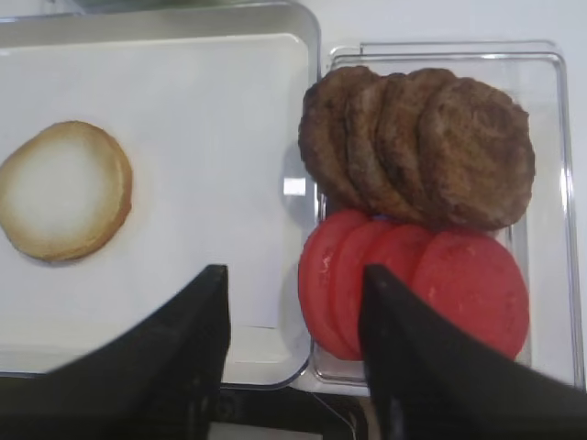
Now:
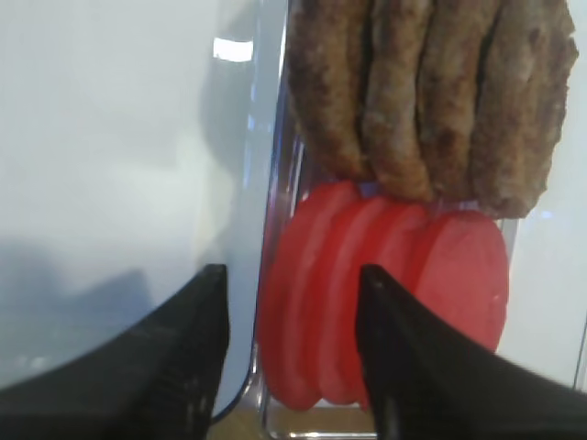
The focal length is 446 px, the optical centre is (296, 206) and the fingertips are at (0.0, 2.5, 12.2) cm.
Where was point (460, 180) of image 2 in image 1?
[426, 199]
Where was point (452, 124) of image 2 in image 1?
[399, 163]
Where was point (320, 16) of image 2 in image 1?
[310, 122]
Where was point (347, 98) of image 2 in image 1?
[334, 159]
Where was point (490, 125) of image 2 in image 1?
[426, 160]
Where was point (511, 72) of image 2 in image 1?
[430, 129]
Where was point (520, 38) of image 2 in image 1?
[434, 111]
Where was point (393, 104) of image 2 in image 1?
[361, 158]
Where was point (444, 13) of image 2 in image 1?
[385, 108]
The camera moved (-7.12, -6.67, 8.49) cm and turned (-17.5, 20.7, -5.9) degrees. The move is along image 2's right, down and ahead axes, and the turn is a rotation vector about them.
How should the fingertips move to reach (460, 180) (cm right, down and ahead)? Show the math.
Same point in image 1: (426, 199)
Lens distortion: small
Without the rotation = (426, 199) rotated by (17.5, -20.7, 5.9) degrees = (270, 65)
Disparity in x = 270 − 460 = -190 px
Pixels from centre = 270 − 296 = -26 px
Depth = (focal length × move right − pixels from centre × move ahead) ÷ disparity = (446 × (-7.12) − (-26) × 8.49) ÷ (-190) = (-3175.52 − (-220.74)) ÷ (-190) = -2954.78 ÷ (-190) = 15.6 cm
Right of the camera = (x − centre x) × depth ÷ focal length = (460 − 296) × 15.6 ÷ 446 = 5.7 cm
Down from the camera = (y − centre y) × depth ÷ focal length = (180 − 206) × 15.6 ÷ 446 = -0.9 cm
Offset = (right, down, depth) − fingertips = (5.7, -0.9, 15.6) − (0.0, 2.5, 12.2) = (5.7, -3.4, 3.4) cm
Between the fingers? no
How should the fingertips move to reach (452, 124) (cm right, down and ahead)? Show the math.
Same point in image 1: (399, 163)
Lens distortion: small
Without the rotation = (399, 163) rotated by (17.5, -20.7, 5.9) degrees = (248, 21)
Disparity in x = 248 − 452 = -204 px
Pixels from centre = 248 − 296 = -48 px
Depth = (focal length × move right − pixels from centre × move ahead) ÷ disparity = (446 × (-7.12) − (-48) × 8.49) ÷ (-204) = (-3175.52 − (-407.52)) ÷ (-204) = -2768 ÷ (-204) = 13.6 cm
Right of the camera = (x − centre x) × depth ÷ focal length = (452 − 296) × 13.6 ÷ 446 = 4.8 cm
Down from the camera = (y − centre y) × depth ÷ focal length = (124 − 206) × 13.6 ÷ 446 = -2.5 cm
Offset = (right, down, depth) − fingertips = (4.8, -2.5, 13.6) − (0.0, 2.5, 12.2) = (4.8, -5.0, 1.4) cm
Between the fingers? no
